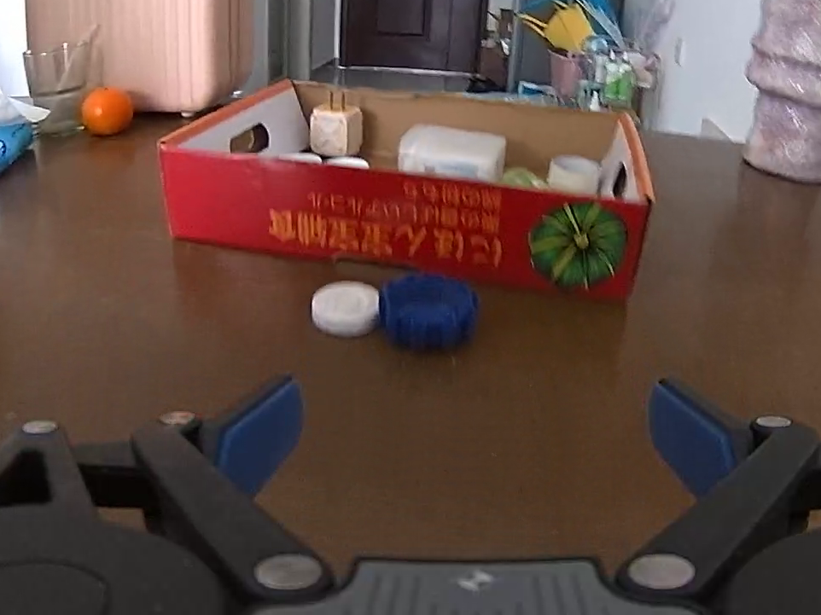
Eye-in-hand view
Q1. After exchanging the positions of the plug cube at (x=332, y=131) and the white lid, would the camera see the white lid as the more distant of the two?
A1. Yes.

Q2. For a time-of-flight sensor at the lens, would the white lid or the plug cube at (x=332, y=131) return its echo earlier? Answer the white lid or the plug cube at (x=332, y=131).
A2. The white lid.

